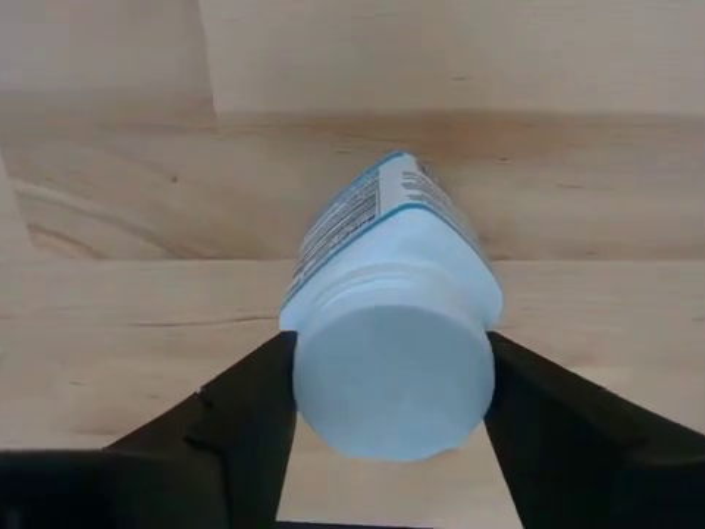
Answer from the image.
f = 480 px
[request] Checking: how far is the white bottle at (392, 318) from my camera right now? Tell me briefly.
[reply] Estimated at 3.5 inches.
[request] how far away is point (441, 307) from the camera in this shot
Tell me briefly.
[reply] 3.5 inches.
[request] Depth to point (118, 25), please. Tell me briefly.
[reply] Somewhere near 5.6 inches.
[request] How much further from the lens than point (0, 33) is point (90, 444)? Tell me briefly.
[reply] by 3.2 inches
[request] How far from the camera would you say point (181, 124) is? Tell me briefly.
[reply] Close to 6.1 inches.
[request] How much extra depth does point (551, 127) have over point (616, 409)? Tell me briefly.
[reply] About 3.0 inches.
